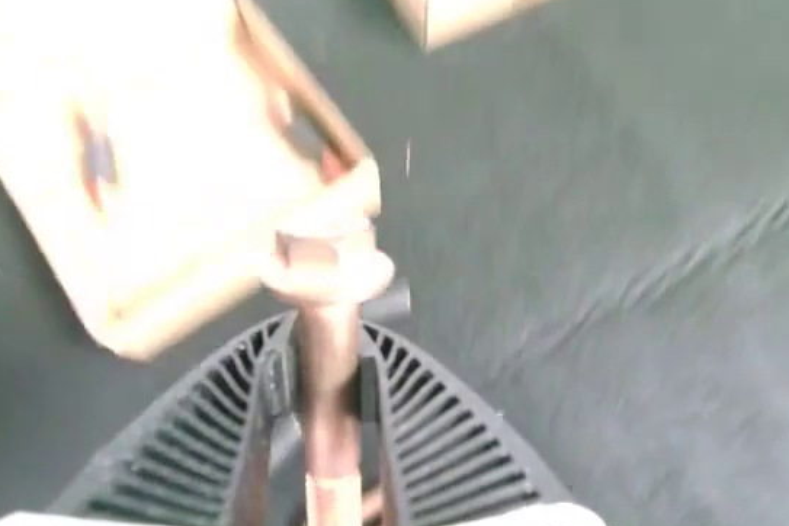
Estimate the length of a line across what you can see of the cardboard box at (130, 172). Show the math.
Real size: about 18.0 cm
Edges: (33, 235), (301, 64)
Size in pixels = sqrt((301 - 33)^2 + (235 - 64)^2) = 318 px
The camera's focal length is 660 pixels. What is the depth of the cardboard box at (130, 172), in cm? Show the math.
Distance = focal length * real size / size in pixels = 660 * 18.0 / 318 = 37.4 cm
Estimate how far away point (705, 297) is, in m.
0.36
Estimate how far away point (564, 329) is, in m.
0.36
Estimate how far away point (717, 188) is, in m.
0.38
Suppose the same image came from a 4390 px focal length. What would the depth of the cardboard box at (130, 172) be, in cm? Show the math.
Distance = focal length * real size / size in pixels = 4390 * 18.0 / 318 = 248.5 cm
